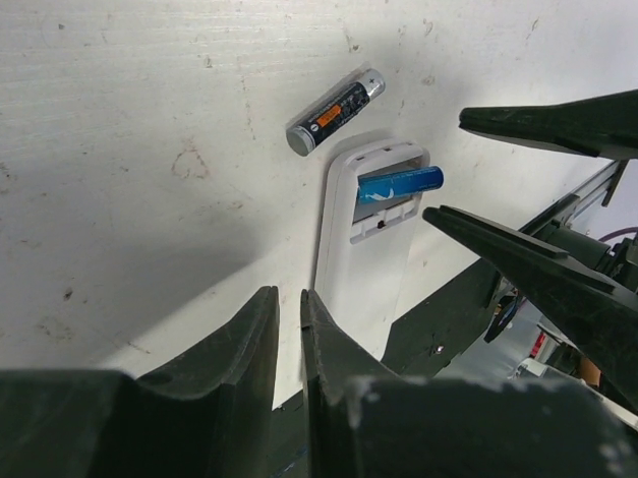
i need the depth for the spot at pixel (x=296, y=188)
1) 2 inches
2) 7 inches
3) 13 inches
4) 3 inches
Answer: 2)
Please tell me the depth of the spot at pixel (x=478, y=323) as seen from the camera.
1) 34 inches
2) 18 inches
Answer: 2)
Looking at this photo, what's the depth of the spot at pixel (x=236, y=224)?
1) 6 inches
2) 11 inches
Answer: 1)
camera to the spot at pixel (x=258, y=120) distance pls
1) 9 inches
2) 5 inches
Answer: 2)
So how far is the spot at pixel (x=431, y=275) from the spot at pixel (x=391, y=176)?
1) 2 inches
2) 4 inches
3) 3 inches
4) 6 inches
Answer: 4)
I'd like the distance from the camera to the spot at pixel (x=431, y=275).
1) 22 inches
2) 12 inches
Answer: 2)
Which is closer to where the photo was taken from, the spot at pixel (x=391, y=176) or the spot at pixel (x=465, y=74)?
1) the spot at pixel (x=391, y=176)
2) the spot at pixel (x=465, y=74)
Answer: 1)
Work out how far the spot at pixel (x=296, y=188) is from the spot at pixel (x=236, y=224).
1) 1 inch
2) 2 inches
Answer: 1)
